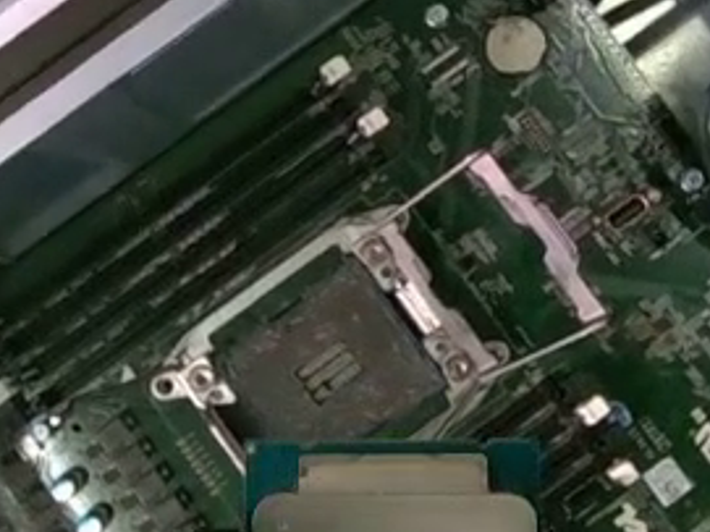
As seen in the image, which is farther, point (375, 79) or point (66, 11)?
point (375, 79)

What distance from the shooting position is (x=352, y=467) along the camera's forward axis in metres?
0.159

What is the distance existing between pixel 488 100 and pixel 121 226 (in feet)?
0.424

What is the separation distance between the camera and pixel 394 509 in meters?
0.157

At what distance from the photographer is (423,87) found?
34.7 centimetres

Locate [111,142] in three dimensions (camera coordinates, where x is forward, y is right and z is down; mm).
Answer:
(293, -69, -35)

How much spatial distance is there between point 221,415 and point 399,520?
7.76 inches

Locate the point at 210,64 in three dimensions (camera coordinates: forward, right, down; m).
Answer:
(0.285, -0.040, -0.056)

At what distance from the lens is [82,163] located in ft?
0.990

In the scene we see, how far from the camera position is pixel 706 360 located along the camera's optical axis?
1.148 feet

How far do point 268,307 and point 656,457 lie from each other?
137 millimetres

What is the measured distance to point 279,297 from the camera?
34.6 cm

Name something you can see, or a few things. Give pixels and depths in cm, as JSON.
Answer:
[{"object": "cpu cover", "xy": [559, 258], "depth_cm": 29.4}]

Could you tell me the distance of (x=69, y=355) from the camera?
34.7 centimetres

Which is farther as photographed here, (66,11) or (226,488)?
(226,488)

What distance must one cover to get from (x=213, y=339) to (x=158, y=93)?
9.9 cm

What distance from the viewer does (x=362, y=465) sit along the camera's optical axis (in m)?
0.159
